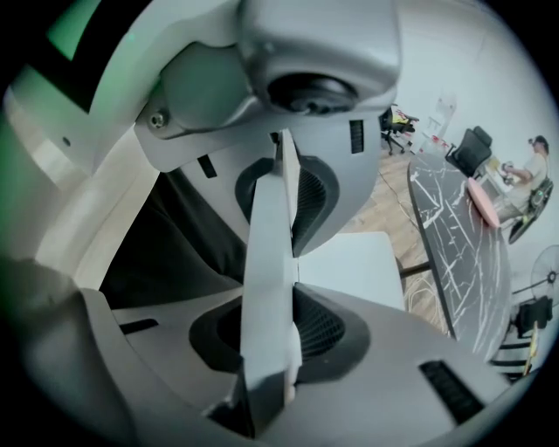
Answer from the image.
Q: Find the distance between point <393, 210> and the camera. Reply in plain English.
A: I'd say 104.7 cm.
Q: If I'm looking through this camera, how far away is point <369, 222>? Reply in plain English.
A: It's 100.4 cm away.
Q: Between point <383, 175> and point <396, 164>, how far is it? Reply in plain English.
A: I'd say 46.3 cm.
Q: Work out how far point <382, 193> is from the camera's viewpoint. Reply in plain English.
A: 115.1 cm.
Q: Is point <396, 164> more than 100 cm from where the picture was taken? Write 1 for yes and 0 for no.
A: 1
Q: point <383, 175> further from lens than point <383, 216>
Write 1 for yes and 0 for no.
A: 1
